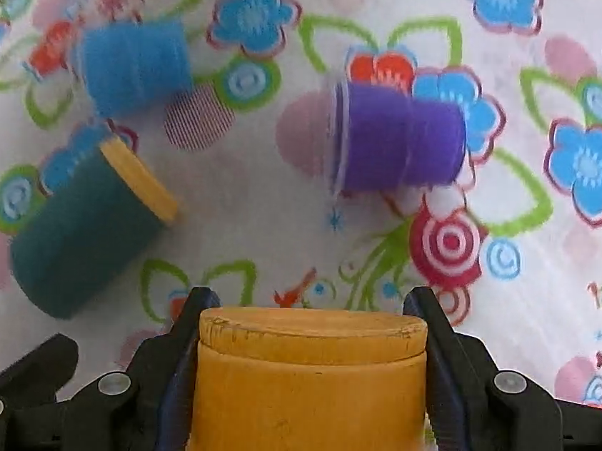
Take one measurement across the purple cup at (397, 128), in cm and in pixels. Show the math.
Physical size ≈ 5.7 cm
Edge pixels: (397, 89), (397, 188)
Size in pixels = 188 − 89 = 99 px
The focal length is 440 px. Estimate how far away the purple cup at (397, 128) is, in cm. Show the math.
Depth = focal length × physical size ÷ size in pixels = 440 × 5.7 ÷ 99 = 25.3 cm
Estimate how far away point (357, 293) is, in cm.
26.6
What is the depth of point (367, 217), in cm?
28.5
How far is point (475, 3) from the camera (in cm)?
35.5
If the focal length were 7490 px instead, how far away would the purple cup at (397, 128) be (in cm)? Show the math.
Depth = focal length × physical size ÷ size in pixels = 7490 × 5.7 ÷ 99 = 431.2 cm
